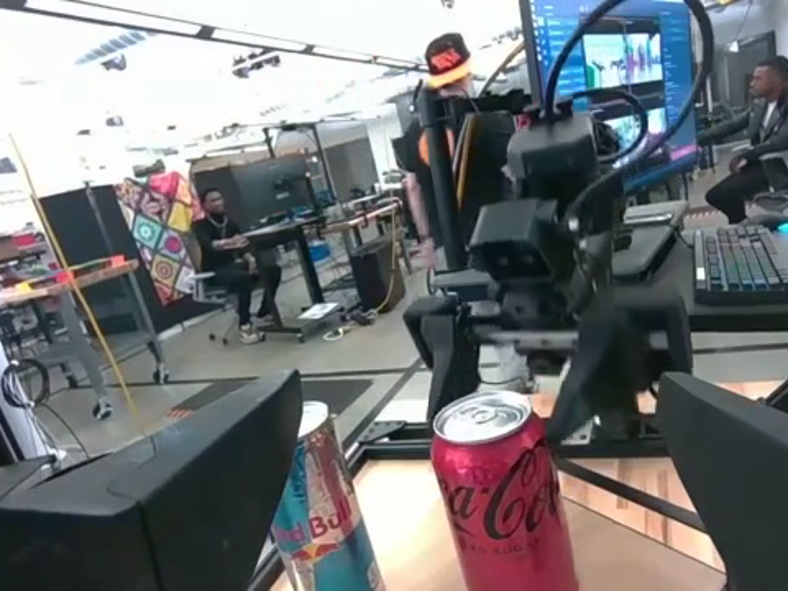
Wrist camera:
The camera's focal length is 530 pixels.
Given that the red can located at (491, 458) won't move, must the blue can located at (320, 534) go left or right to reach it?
Right.
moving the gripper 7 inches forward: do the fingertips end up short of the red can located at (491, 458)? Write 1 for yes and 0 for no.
0
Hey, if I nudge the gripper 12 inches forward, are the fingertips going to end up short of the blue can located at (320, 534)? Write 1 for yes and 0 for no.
0
